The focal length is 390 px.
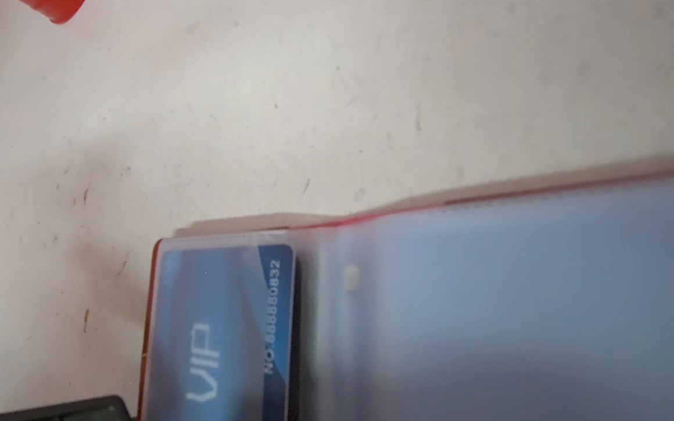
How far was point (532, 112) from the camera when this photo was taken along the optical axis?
98 millimetres

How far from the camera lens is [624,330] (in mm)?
79

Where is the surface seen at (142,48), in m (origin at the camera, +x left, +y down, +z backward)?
(0.101, -0.079, -0.190)

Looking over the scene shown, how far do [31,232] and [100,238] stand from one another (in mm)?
91

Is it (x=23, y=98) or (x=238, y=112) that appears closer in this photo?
(x=238, y=112)

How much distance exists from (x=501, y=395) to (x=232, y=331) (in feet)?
0.213

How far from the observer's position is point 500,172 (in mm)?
98

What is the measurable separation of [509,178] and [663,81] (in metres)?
0.028

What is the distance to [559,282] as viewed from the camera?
0.274 ft

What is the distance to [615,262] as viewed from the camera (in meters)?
0.081

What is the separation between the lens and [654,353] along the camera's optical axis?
77 millimetres

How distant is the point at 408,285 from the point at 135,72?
172 millimetres

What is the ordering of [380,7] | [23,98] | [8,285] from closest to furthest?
[380,7]
[8,285]
[23,98]

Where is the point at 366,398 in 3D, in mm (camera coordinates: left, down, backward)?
(-6, 41, -93)

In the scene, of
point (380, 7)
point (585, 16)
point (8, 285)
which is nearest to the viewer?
point (585, 16)

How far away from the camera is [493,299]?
0.087 meters

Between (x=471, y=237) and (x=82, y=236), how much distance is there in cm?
18.3

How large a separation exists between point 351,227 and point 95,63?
204 mm

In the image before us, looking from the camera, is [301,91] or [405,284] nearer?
[405,284]

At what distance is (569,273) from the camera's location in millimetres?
83

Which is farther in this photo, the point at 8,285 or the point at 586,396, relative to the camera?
the point at 8,285

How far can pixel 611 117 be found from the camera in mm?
92

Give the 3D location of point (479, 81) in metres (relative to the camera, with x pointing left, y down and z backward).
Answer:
(-0.032, -0.028, -0.105)
